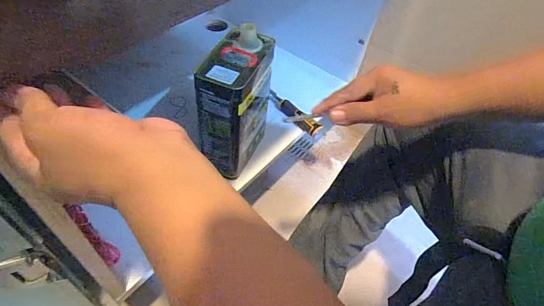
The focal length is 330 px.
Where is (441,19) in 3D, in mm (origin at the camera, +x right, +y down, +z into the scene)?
(384, -301, 753)

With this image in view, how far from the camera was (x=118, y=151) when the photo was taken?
19.1cm

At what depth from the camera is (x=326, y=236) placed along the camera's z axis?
24.05 inches

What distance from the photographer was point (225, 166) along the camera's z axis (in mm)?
670

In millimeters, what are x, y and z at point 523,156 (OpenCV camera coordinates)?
(307, 4, 406)

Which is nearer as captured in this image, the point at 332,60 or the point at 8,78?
the point at 8,78

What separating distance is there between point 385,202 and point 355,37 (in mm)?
493

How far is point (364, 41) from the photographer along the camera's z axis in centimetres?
88.2

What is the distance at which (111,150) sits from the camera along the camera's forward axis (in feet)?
0.621

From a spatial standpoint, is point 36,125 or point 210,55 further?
point 210,55

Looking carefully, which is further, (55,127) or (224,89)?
(224,89)

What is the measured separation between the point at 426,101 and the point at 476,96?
0.160 feet

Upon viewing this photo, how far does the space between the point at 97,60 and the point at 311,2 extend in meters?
0.514

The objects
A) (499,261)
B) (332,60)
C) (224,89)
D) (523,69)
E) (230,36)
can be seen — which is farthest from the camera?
(332,60)

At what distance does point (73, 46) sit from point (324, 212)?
0.625 m

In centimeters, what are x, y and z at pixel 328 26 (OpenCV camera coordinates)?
(14.6, -32.8, 86.1)

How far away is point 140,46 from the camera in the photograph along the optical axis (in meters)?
0.750

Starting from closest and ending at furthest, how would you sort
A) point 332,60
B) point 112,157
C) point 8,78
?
point 112,157
point 8,78
point 332,60

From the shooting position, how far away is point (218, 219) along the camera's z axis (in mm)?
180

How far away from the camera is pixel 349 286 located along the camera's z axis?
80.3 centimetres

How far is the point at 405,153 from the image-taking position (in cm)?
54.4

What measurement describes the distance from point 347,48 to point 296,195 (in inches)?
16.81

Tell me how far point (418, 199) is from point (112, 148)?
48.3 cm
